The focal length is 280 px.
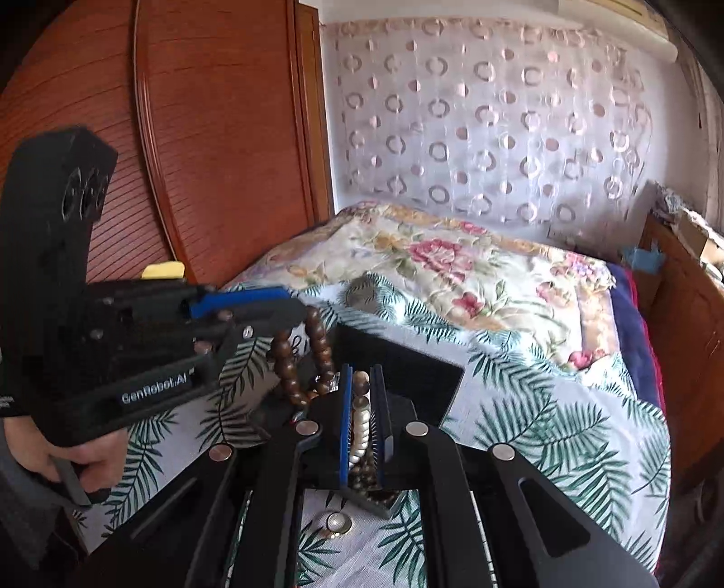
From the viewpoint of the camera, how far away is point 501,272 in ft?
3.096

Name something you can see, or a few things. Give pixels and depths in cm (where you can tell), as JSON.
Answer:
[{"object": "pale bead strand", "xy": [361, 424]}, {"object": "dark wooden bead strand", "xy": [312, 358]}, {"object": "bed", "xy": [566, 421], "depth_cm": 20.8}]

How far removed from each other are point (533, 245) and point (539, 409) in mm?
1116

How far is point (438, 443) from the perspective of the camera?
0.236 ft

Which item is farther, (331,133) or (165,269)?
(331,133)

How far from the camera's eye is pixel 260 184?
3.299 ft

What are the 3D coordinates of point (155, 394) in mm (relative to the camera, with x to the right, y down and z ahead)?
(-68, 30, 71)

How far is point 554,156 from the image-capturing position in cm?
128.3

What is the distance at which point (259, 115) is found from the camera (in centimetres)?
86.1

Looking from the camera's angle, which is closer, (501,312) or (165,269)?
(165,269)

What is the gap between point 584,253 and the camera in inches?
58.44

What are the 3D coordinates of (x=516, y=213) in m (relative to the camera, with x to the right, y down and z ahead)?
(1.097, -0.647, 1.663)

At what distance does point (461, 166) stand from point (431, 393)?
1.896 m

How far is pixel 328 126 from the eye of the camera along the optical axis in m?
1.927

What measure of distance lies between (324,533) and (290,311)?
0.175 meters

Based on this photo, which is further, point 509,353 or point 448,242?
point 448,242

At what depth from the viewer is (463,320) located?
0.749m

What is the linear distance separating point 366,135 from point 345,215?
1.012 metres
